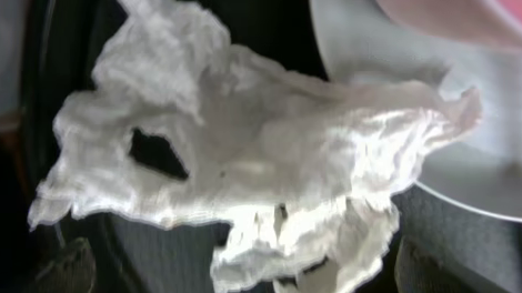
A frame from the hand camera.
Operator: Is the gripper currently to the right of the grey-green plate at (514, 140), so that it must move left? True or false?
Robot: false
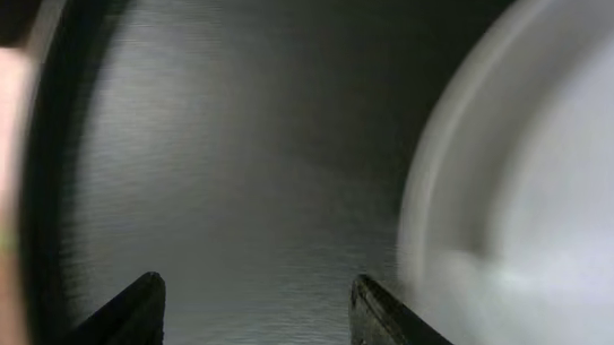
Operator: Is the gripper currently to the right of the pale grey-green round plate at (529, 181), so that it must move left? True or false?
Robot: false
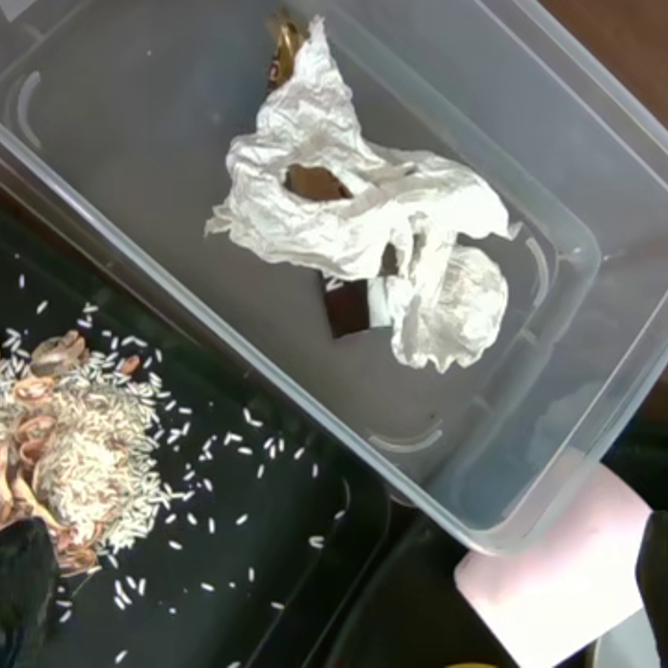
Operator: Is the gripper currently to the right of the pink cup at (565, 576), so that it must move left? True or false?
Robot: false
